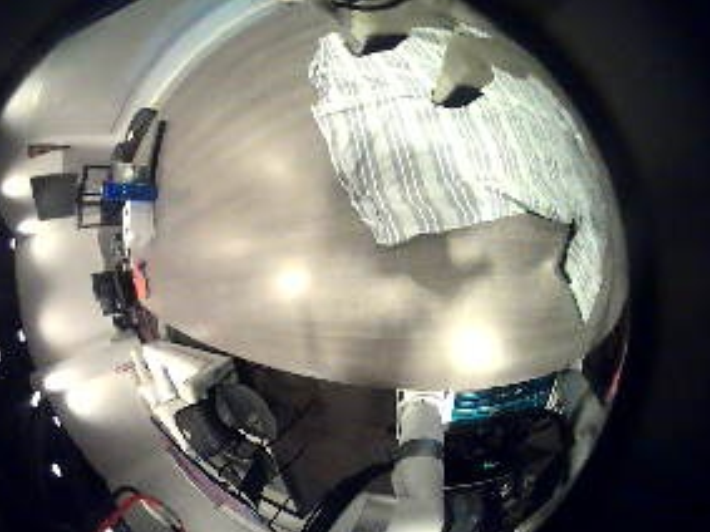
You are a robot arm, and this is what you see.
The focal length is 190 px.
(1) Which is nearer to the camera, would you say: the surface at <407, 229> or the surface at <382, 450>?
Solution: surface at <407, 229>
(2) From this vantage point, how far off is the surface at <237, 174>? Use metres. Digits only.
Solution: 0.349
(3) Find how much deeper the surface at <279, 460> is than the surface at <375, 289> in this image. Use metres. Digits only.
Solution: 1.110
(4) Is the surface at <392, 272> less than 0.15m away from where the picture was taken? True or false?
Solution: false
(5) From the camera, how far is the surface at <247, 430>? Use metres. Digits only.
Solution: 0.859
